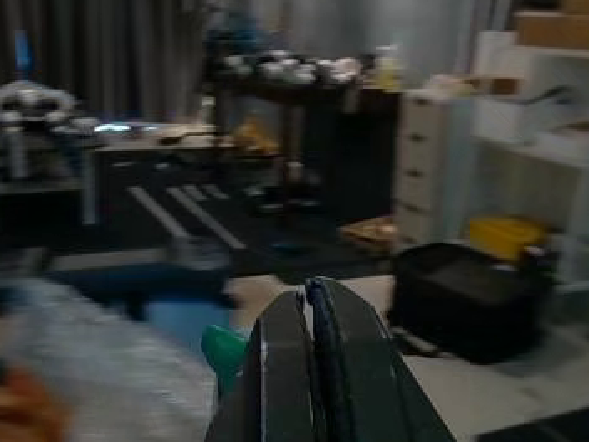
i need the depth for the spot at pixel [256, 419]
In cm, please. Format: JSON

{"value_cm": 7.6}

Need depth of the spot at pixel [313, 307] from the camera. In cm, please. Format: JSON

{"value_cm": 10.5}

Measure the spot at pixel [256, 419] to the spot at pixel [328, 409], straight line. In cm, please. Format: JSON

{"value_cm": 1.0}

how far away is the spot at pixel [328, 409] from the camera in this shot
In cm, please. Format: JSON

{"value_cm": 8.1}

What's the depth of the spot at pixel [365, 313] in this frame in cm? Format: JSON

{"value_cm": 9.9}

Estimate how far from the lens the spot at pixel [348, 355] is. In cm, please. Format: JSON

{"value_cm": 8.7}

